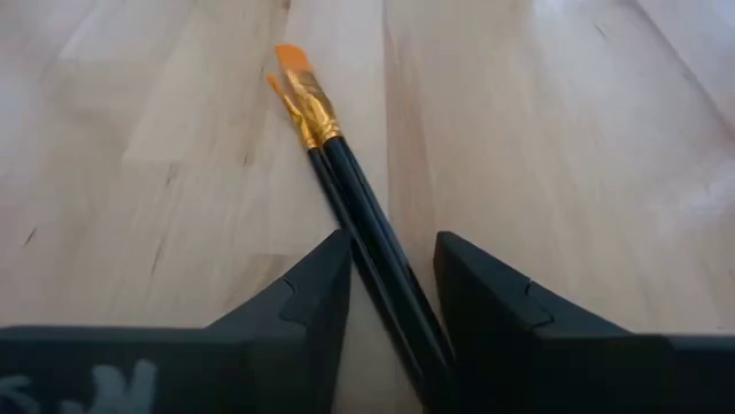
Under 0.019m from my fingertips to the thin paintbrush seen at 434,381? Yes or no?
no
